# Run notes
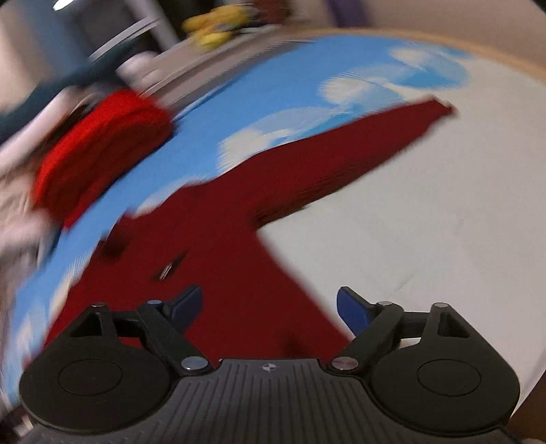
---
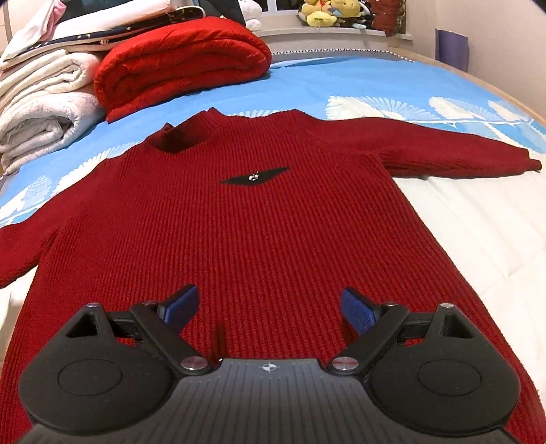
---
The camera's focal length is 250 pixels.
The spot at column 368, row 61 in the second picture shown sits 855 mm from the camera.
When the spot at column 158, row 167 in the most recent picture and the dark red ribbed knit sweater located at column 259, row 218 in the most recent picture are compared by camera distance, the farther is the spot at column 158, row 167 in the most recent picture.
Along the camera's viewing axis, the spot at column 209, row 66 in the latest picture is 664 mm out.
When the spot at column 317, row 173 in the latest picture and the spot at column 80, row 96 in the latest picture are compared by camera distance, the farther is the spot at column 80, row 96 in the latest picture.
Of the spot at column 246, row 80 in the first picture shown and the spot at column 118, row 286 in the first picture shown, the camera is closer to the spot at column 118, row 286 in the first picture shown.
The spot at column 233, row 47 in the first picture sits 1116 mm from the camera.
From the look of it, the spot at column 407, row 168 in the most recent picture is 294 mm from the camera.
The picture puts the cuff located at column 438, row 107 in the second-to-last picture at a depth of 366 mm.
